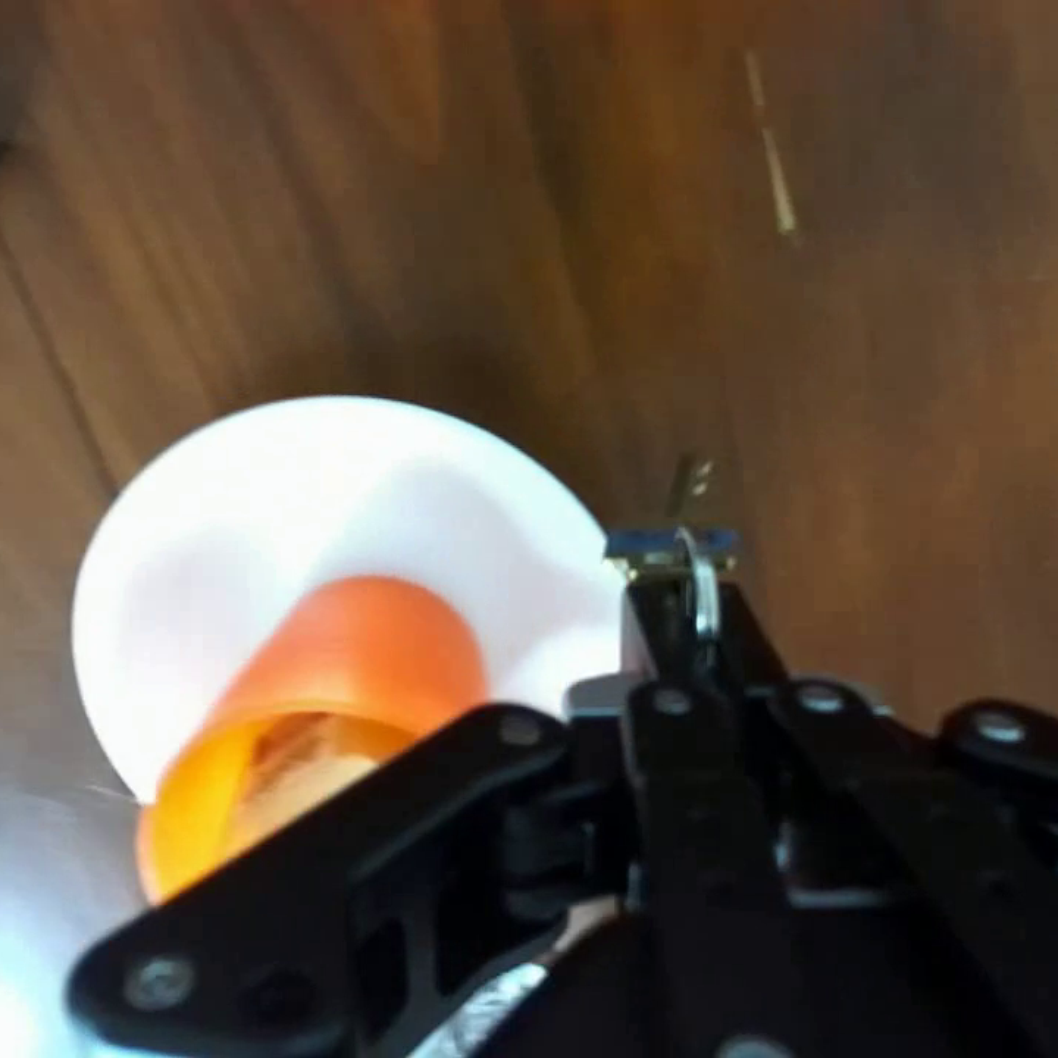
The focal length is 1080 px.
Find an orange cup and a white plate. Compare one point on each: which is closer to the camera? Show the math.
Orange cup: pixel (363, 673), depth ~ 21.6 cm
White plate: pixel (318, 490), depth ~ 26.3 cm
Compare the depths: 21.6 < 26.3
Closer to the camera: orange cup
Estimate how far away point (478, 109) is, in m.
0.241
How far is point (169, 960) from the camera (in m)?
0.087
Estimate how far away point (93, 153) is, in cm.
24.6
